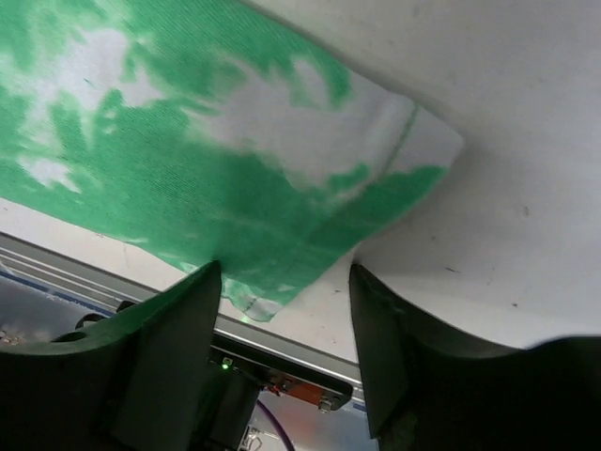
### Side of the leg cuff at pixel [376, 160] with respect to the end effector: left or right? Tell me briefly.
Right, no doubt.

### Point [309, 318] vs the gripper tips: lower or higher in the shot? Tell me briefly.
Point [309, 318] is lower in the shot.

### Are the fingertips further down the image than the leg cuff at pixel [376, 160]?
Yes.

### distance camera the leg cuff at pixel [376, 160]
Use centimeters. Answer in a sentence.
The depth is 10 cm.

